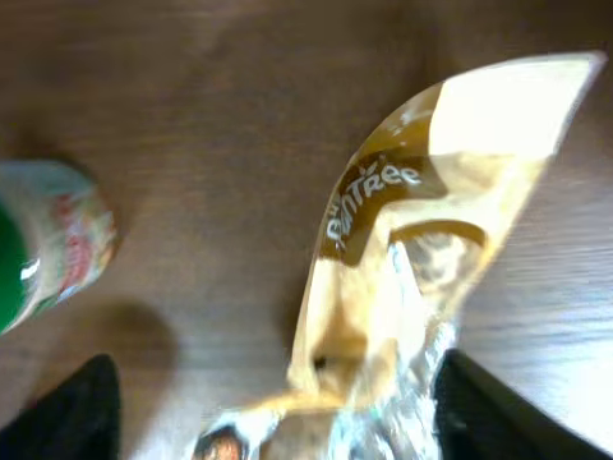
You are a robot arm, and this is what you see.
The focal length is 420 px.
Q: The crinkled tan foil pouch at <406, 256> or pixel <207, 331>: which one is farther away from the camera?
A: pixel <207, 331>
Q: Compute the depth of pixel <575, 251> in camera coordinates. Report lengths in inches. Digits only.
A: 7.5
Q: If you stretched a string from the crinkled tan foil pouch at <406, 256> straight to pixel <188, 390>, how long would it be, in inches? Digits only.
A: 5.8
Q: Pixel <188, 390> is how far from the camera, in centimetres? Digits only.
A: 22.2
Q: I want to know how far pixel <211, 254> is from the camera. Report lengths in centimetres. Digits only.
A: 20.6
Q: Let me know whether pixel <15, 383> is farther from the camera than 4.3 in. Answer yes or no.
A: Yes
